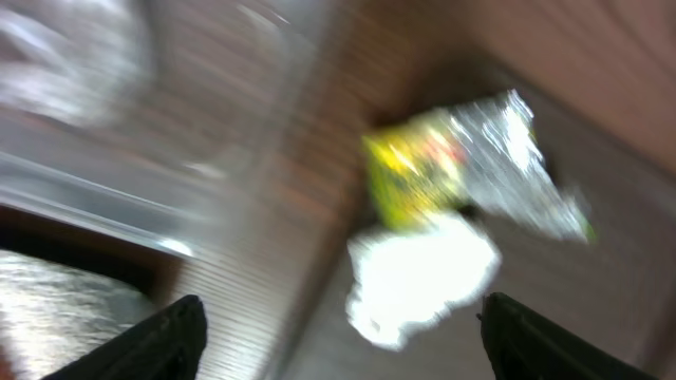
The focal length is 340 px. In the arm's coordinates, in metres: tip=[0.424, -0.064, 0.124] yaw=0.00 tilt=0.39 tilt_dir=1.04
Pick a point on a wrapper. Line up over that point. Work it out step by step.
Wrapper: at (454, 168)
Going straight down, the gripper lands at: (298, 218)
Gap right in the picture ≈ 0.092 m
Gap up in the picture ≈ 0.034 m
Picture right, in the arm's axes = (cos(yaw), sin(yaw)) = (cos(0.00), sin(0.00)) = (1.000, 0.000)
Picture up, in the arm's axes = (-sin(yaw), cos(yaw)) = (0.000, 1.000)
Move = gap right * picture right + gap up * picture up = 0.092 * (1.000, 0.000) + 0.034 * (0.000, 1.000) = (0.092, 0.034) m
Goal = tip + move = (0.424, -0.064) + (0.092, 0.034) = (0.516, -0.030) m
Length of the move = sqrt(0.092^2 + 0.034^2) = 0.098 m
Lined up to begin with (within 0.02 m)? 0.098 >= 0.02, so no
